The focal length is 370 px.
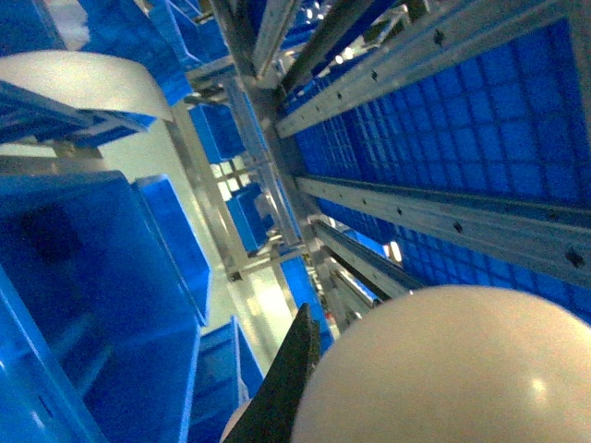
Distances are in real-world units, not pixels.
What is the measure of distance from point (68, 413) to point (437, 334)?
0.304 metres

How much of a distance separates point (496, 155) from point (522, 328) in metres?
0.268

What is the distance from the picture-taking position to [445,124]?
0.347m

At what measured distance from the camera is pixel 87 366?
59.1 centimetres

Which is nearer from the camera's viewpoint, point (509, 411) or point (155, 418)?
point (509, 411)

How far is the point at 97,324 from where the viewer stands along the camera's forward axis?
659 millimetres

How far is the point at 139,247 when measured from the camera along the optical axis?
25.55 inches

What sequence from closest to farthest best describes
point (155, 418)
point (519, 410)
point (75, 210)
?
point (519, 410), point (155, 418), point (75, 210)

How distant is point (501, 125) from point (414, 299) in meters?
0.251

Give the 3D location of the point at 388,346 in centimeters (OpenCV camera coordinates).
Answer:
(1.6, 2.3, 7.4)

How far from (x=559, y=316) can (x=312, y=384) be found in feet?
0.167

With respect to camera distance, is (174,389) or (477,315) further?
(174,389)

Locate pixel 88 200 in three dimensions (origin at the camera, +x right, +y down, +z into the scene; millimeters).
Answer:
(-368, -53, 627)

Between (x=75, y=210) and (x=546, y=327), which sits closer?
(x=546, y=327)

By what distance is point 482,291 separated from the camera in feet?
0.261

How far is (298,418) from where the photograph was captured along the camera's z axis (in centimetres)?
7.3

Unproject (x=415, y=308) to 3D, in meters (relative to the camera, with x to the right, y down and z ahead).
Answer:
(0.023, 0.016, 0.079)

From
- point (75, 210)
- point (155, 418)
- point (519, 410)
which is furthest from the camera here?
point (75, 210)

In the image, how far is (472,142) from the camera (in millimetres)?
319

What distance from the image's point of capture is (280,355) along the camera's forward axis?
90 mm

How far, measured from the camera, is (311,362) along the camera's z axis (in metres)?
0.086
